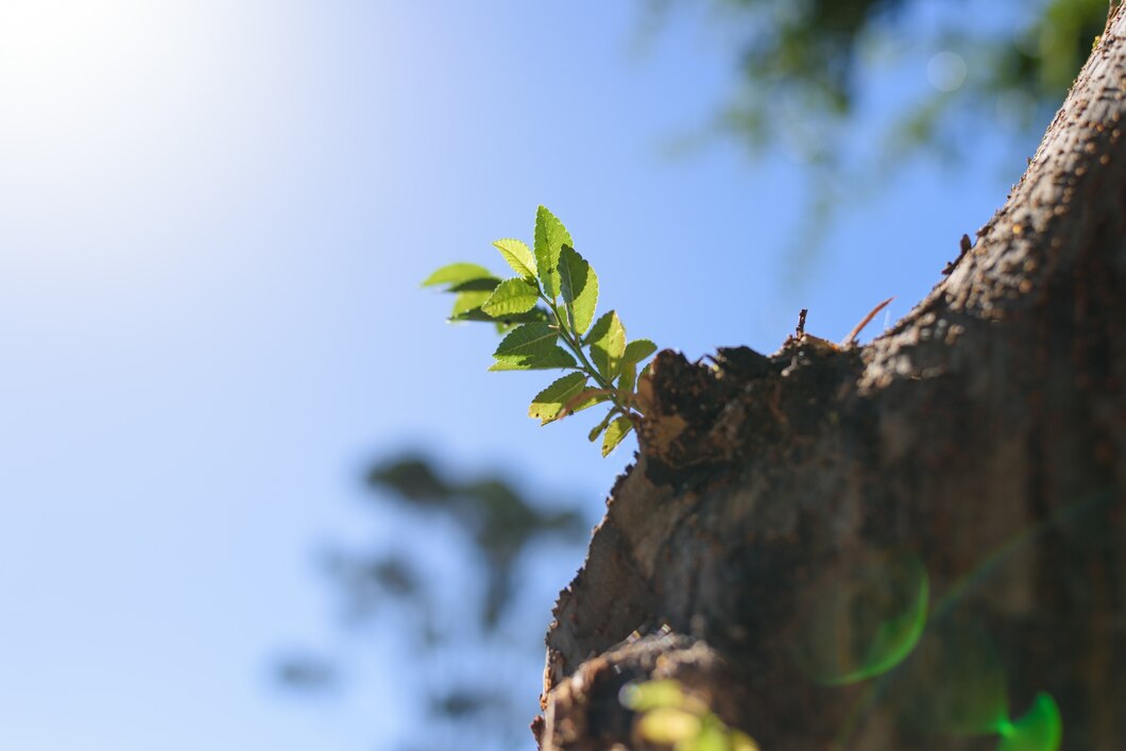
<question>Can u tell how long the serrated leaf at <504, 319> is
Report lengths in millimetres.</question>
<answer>35mm</answer>
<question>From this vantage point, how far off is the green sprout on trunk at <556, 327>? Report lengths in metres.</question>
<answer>0.453m</answer>
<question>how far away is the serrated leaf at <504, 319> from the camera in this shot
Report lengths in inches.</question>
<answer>18.8in</answer>
